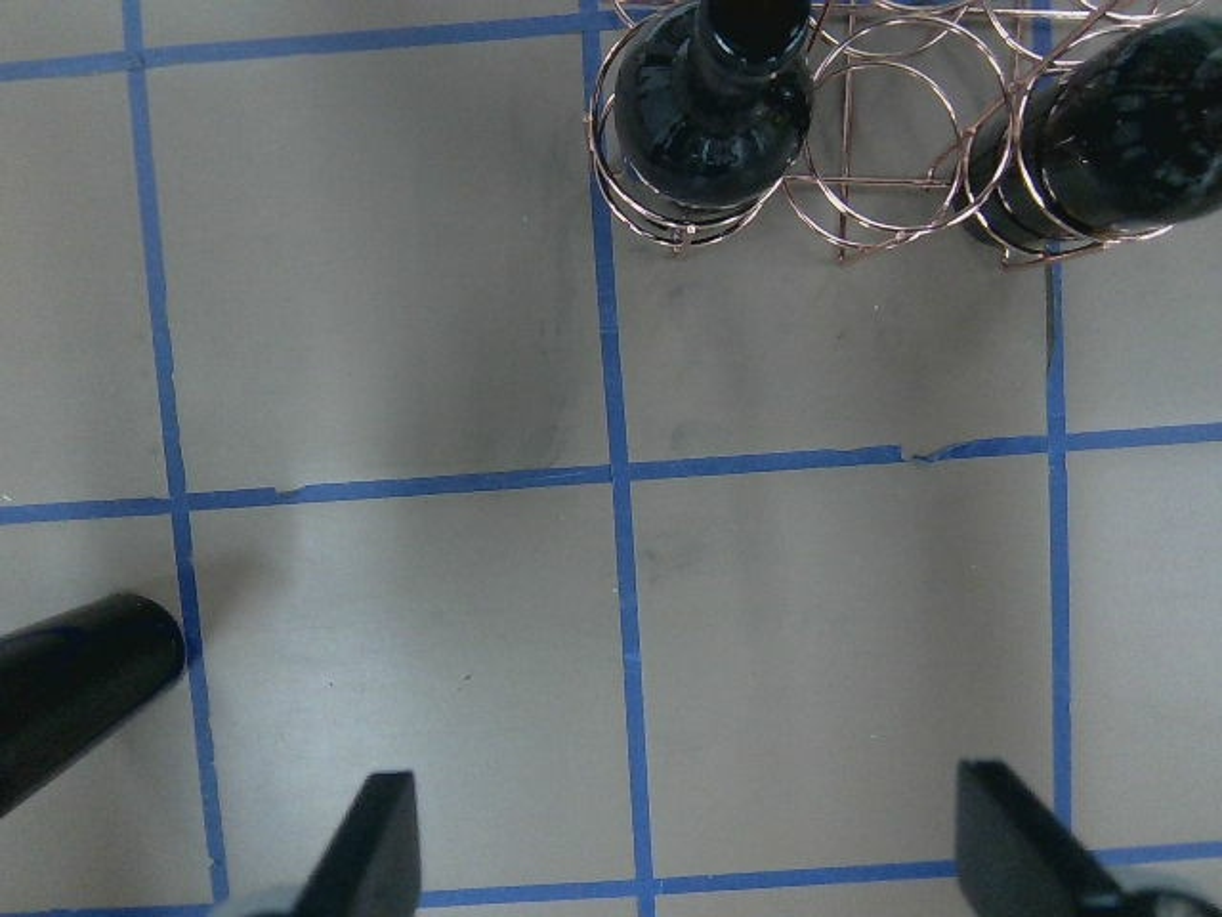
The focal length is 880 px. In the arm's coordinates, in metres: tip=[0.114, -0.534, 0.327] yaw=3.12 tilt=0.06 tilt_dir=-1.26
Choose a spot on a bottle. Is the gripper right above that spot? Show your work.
Bottle: at (715, 77)
Where the gripper would land: (652, 544)
Offset right in the picture ≈ 0.017 m
Offset up in the picture ≈ 0.161 m
Picture right, in the arm's axes = (cos(yaw), sin(yaw)) = (cos(3.12), sin(3.12)) = (-1.000, 0.022)
Picture up, in the arm's axes = (-sin(yaw), cos(yaw)) = (-0.022, -1.000)
Move = offset right * picture right + offset up * picture up = 0.017 * (-1.000, 0.022) + 0.161 * (-0.022, -1.000) = (-0.021, -0.161) m
Target = tip + move = (0.114, -0.534) + (-0.021, -0.161) = (0.093, -0.695) m
Length of the move = sqrt((-0.021)^2 + (-0.161)^2) = 0.162 m
Lined up (within 0.02 m)? 0.162 >= 0.02, so no
